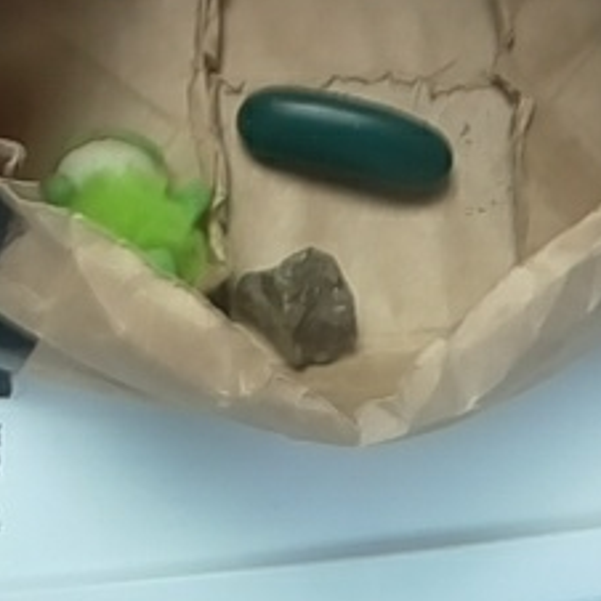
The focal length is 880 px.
How long is it, the dark green capsule at column 344, row 139 in cm?
7.2 centimetres.

the dark green capsule at column 344, row 139, width
I need it in cm.
2.7 centimetres.

What's the z-distance of the lime-green plush toy at column 110, row 179 from the camera in cm?
26.1 centimetres.

